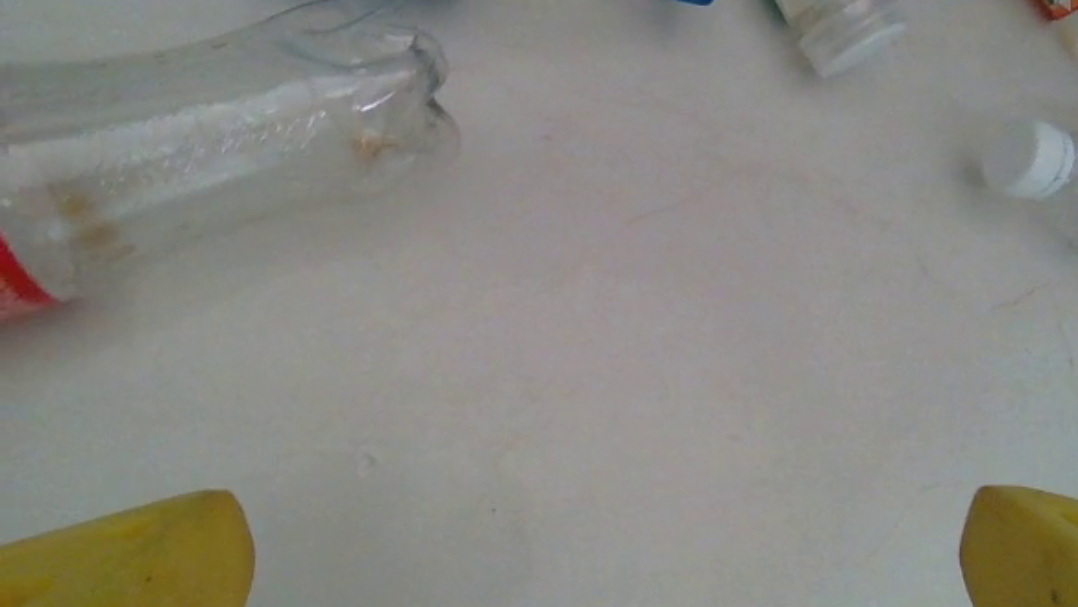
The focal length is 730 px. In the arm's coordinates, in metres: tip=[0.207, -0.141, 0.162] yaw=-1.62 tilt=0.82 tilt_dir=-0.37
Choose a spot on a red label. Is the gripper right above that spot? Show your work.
Red label: pixel (17, 284)
Going straight down, the gripper lands at: (452, 509)
Error right in the image ≈ -0.109 m
Error up in the image ≈ 0.051 m
Image right, in the arm's axes = (cos(yaw), sin(yaw)) = (cos(-1.62), sin(-1.62)) = (-0.049, -0.999)
Image up, in the arm's axes = (-sin(yaw), cos(yaw)) = (0.999, -0.049)
Move = error right · image right + error up · image up = -0.109 · (-0.049, -0.999) + 0.051 · (0.999, -0.049) = (0.056, 0.106) m
New position = tip + move = (0.207, -0.141) + (0.056, 0.106) = (0.263, -0.035) m
Distance to move = √(0.056² + 0.106²) = 0.120 m
Lined up (within 0.02 m)? 0.120 ≥ 0.02, so no
